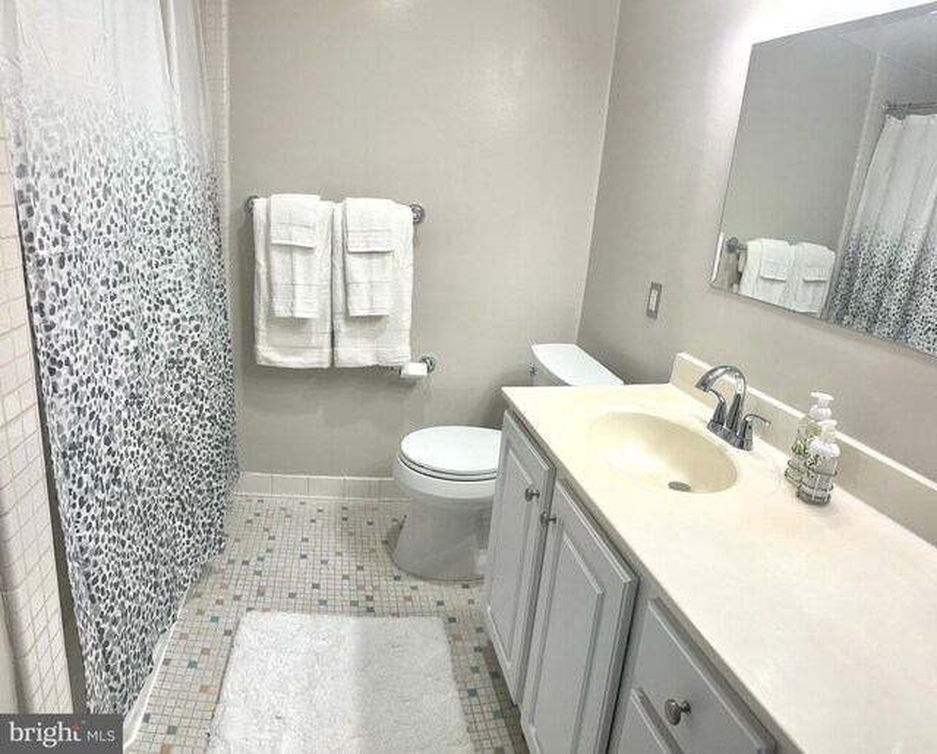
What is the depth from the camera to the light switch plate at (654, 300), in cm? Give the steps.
Edges: (657, 282), (651, 318)
Physical size parallel to the image plane ≈ 11.8 cm
Size in pixels = √((657 - 651)² + (318 - 282)²) = 36 px
Focal length ≈ 620 px
Distance from the camera = focal length · physical size / size in pixels = 620 · 11.8 / 36 = 203.2 cm
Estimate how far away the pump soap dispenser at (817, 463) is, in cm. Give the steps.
Edges: (832, 420), (810, 504)
Physical size parallel to the image plane ≈ 16.6 cm
Size in pixels = √((832 - 810)² + (504 - 420)²) = 87 px
Distance from the camera = focal length · physical size / size in pixels = 620 · 16.6 / 87 = 118.3 cm
